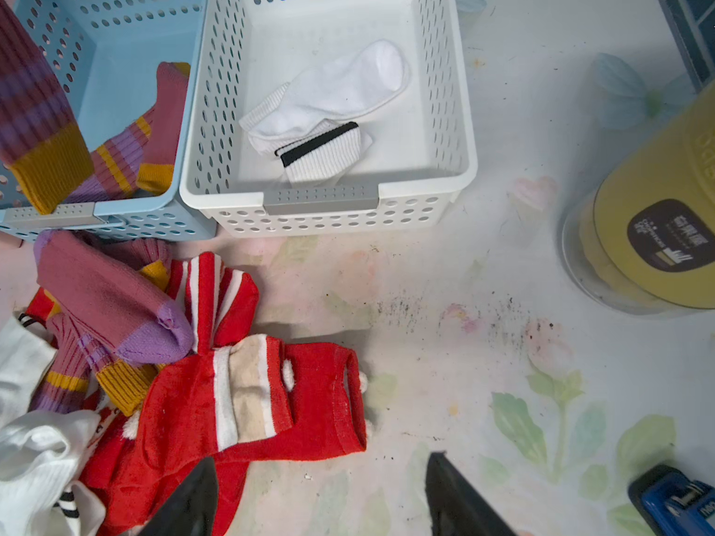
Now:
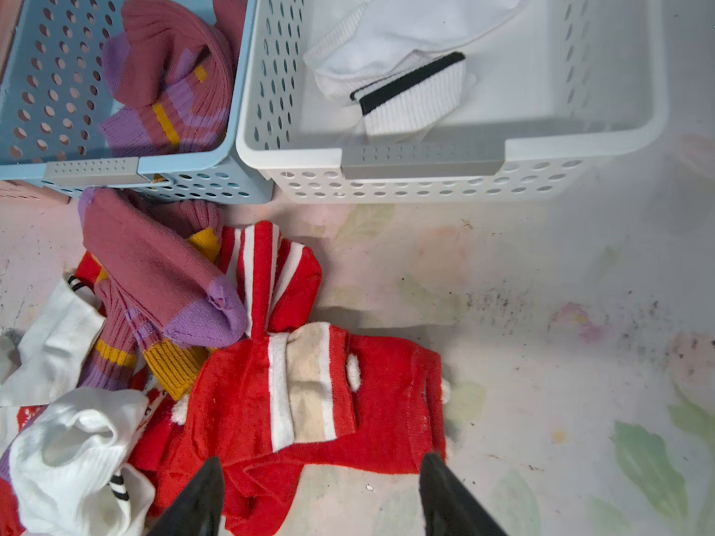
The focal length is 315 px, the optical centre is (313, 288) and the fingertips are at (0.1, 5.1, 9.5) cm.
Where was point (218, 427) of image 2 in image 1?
[167, 437]
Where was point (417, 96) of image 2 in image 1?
[325, 153]
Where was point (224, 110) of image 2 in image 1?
[169, 164]
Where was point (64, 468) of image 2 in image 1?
[14, 484]
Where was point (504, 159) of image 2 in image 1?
[379, 197]
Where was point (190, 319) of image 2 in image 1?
[141, 339]
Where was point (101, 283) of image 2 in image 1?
[53, 317]
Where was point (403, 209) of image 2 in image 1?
[325, 239]
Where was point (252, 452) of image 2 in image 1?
[199, 452]
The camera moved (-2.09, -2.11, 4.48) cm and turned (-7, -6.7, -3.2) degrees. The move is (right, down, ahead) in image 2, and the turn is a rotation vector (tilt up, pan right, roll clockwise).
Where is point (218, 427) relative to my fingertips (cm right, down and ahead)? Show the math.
Same point in image 1: (167, 437)
Lens distortion: small
Without the rotation = (167, 437) rotated by (7, 6.7, 3.2) degrees = (209, 380)
Disparity in y = 380 − 427 = -47 px
Pixels from centre = 380 − 288 = 92 px
Depth = (focal length × move down − pixels from centre × move ahead) / disparity = (315 × (-2.11) − 92 × 4.48) / (-47) = (-664.65 − 412.16) / (-47) = -1076.81 / (-47) = 22.9 cm
Right of the camera ≈ -7.0 cm
Down from the camera ≈ 9.5 cm
Offset = (right, down, depth) − fingertips = (-7.0, 9.5, 22.9) − (0.1, 5.1, 9.5) = (-7.1, 4.4, 13.4) cm
If I closed now, would that point be between the fingertips? no
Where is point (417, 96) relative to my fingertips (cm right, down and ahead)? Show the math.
Same point in image 1: (325, 153)
Lens distortion: small
Without the rotation = (325, 153) rotated by (7, 6.7, 3.2) degrees = (374, 104)
Disparity in x = 374 − 417 = -43 px
Pixels from centre = 374 − 313 = 61 px
Depth = (focal length × move right − pixels from centre × move ahead) / disparity = (315 × (-2.09) − 61 × 4.48) / (-43) = (-658.35 − 273.28) / (-43) = -931.63 / (-43) = 21.7 cm
Right of the camera ≈ 7.2 cm
Down from the camera ≈ -12.4 cm
Offset = (right, down, depth) − fingertips = (7.2, -12.4, 21.7) − (0.1, 5.1, 9.5) = (7.1, -17.5, 12.2) cm
If I closed now, would that point be between the fingertips? no
